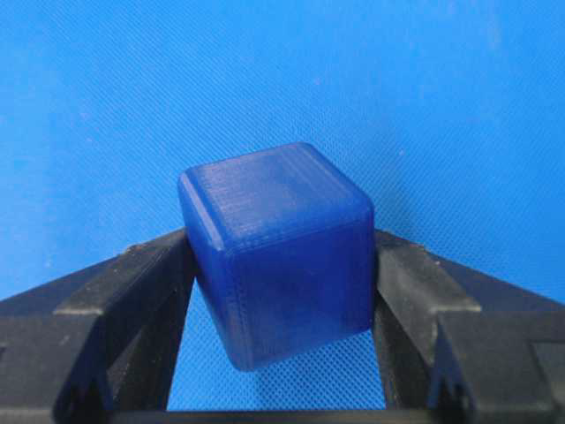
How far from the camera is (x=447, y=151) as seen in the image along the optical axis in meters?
0.194

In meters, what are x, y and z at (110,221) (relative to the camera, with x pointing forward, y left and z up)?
(0.188, 0.055, -0.001)

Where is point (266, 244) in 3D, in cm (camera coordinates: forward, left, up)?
(11.6, 0.3, -0.5)

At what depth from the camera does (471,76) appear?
201 mm

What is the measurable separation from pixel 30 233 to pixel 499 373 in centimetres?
15.6

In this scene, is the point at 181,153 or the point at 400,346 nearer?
the point at 400,346

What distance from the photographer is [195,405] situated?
6.77 inches

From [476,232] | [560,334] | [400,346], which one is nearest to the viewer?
[560,334]

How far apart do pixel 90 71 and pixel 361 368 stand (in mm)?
137

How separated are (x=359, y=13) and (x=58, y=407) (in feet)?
0.573

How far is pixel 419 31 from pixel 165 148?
0.328 ft

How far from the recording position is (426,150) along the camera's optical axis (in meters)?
0.194

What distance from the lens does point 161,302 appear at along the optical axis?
125mm

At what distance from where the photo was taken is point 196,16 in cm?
20.8

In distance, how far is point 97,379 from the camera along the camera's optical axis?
0.090 meters

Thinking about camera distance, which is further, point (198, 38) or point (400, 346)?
point (198, 38)

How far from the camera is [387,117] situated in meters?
0.197

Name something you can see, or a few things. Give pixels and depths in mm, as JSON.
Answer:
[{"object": "block", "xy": [278, 253], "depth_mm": 117}]
